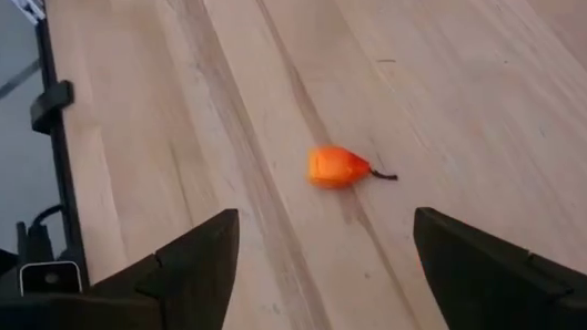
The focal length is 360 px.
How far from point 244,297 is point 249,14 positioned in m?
0.215

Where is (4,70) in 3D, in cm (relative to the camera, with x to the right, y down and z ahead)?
(-160.0, -52.6, 195.7)

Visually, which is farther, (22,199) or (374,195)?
(22,199)

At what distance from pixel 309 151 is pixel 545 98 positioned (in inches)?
5.46

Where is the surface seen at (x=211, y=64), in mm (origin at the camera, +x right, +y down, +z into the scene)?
(-67, -82, 292)

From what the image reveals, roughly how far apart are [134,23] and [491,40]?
305 millimetres

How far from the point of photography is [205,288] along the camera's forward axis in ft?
0.253

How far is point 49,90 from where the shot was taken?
36.2cm

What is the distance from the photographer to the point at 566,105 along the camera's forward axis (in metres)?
0.191

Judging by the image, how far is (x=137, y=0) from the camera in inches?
13.61

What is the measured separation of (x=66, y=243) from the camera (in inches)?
11.96

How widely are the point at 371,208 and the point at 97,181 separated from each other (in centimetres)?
24.2

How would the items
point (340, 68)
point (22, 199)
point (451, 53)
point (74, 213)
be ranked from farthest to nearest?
point (22, 199) > point (74, 213) > point (340, 68) > point (451, 53)

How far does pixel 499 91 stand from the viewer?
0.204 metres

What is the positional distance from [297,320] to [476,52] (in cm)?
19.6

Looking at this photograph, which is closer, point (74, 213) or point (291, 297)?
point (291, 297)

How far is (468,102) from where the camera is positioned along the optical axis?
210 millimetres

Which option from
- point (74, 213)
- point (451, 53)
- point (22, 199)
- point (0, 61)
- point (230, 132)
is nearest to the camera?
point (451, 53)

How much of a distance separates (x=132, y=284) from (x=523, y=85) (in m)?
0.219

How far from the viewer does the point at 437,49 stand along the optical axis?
223 millimetres

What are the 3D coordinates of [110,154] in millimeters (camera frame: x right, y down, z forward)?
(-162, -9, 317)

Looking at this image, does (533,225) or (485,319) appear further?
(533,225)

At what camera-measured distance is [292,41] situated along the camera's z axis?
266 millimetres
